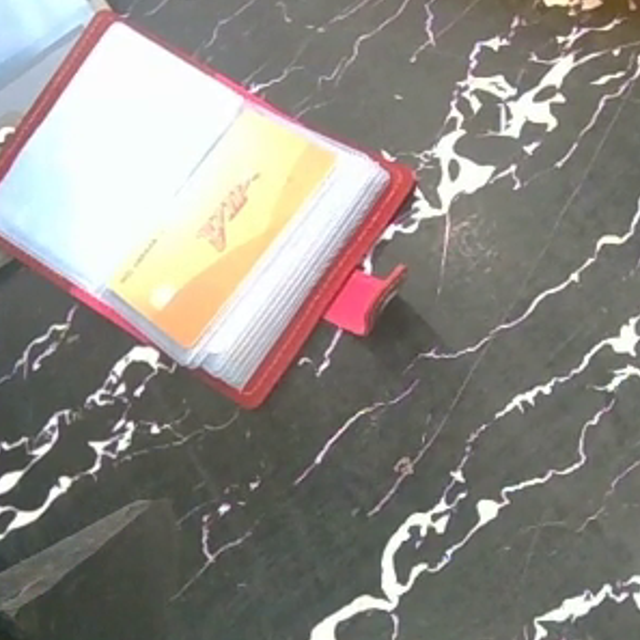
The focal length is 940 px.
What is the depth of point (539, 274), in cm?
31.4
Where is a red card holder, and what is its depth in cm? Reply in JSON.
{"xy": [337, 304], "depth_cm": 33.1}
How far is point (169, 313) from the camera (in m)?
0.330
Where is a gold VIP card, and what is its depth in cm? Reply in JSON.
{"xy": [261, 175], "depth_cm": 33.9}
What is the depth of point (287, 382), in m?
0.330
